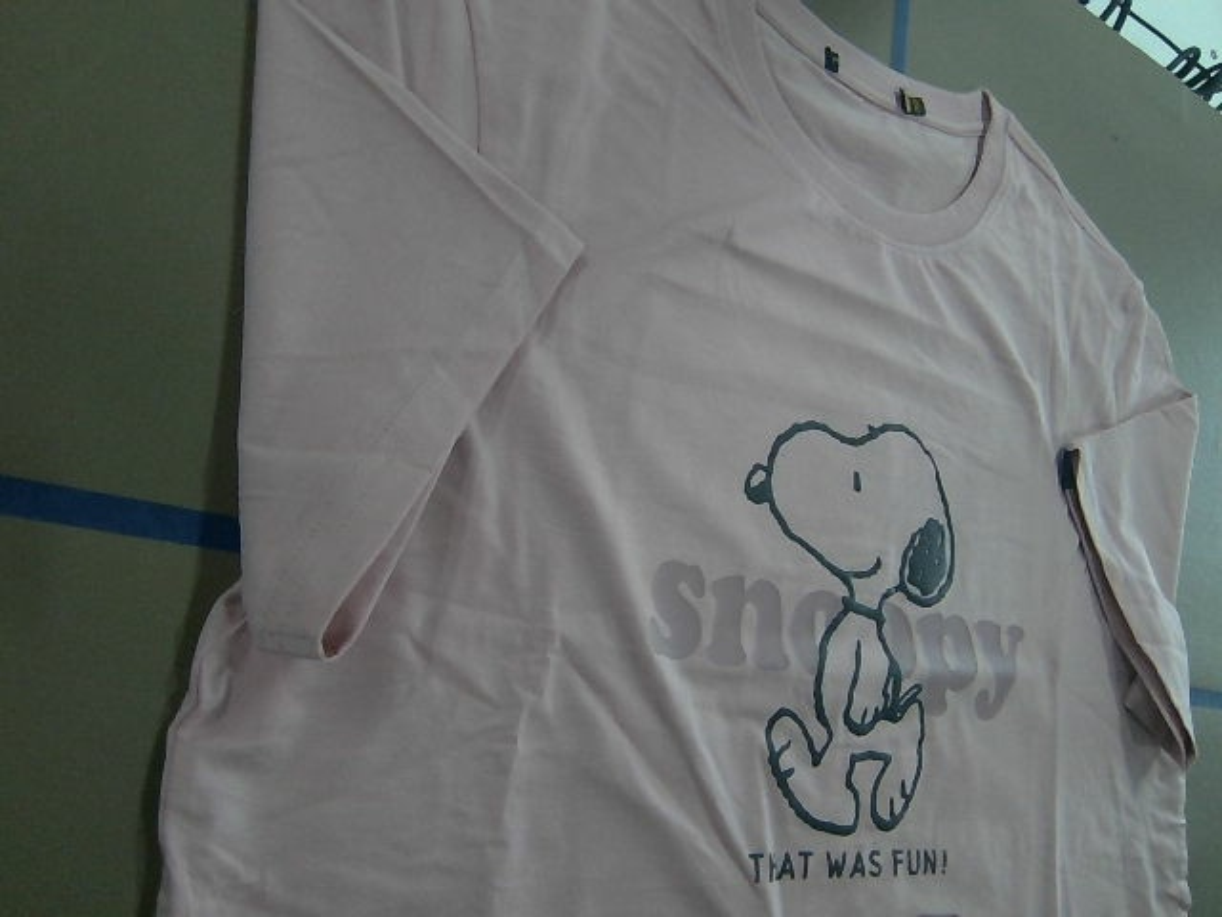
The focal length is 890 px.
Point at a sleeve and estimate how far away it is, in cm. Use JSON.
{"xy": [405, 266], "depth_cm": 29.1}
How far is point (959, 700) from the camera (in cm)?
39.5
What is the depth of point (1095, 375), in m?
0.485
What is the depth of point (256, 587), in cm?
24.0
